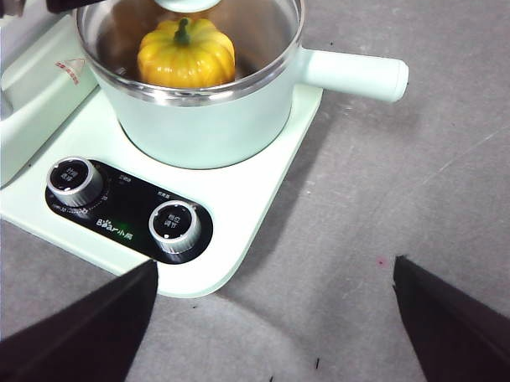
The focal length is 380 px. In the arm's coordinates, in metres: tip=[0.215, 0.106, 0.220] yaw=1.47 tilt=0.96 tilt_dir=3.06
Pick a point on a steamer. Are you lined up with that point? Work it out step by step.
Steamer: pixel (210, 122)
Where the gripper would land if it went straight down: (280, 364)
Error right in the image ≈ -0.046 m
Error up in the image ≈ 0.130 m
Image right, in the arm's axes = (cos(yaw), sin(yaw)) = (cos(1.47), sin(1.47)) = (0.101, 0.995)
Image up, in the arm's axes = (-sin(yaw), cos(yaw)) = (-0.995, 0.101)
Move = error right × image right + error up × image up = -0.046 × (0.101, 0.995) + 0.130 × (-0.995, 0.101) = (-0.134, -0.033) m
New position = tip + move = (0.215, 0.106) + (-0.134, -0.033) = (0.081, 0.073) m
Length of the move = √((-0.134)² + (-0.033)²) = 0.138 m
Lined up (within 0.02 m)? 0.138 ≥ 0.02, so no
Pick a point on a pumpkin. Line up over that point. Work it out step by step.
Pumpkin: pixel (185, 54)
Where the gripper would land if it went straight down: (280, 364)
Error right in the image ≈ -0.074 m
Error up in the image ≈ 0.207 m
Image right, in the arm's axes = (cos(yaw), sin(yaw)) = (cos(1.47), sin(1.47)) = (0.101, 0.995)
Image up, in the arm's axes = (-sin(yaw), cos(yaw)) = (-0.995, 0.101)
Move = error right × image right + error up × image up = -0.074 × (0.101, 0.995) + 0.207 × (-0.995, 0.101) = (-0.213, -0.053) m
New position = tip + move = (0.215, 0.106) + (-0.213, -0.053) = (0.002, 0.053) m
Length of the move = √((-0.213)² + (-0.053)²) = 0.219 m
Lined up before moving (within 0.02 m)? 0.219 ≥ 0.02, so no
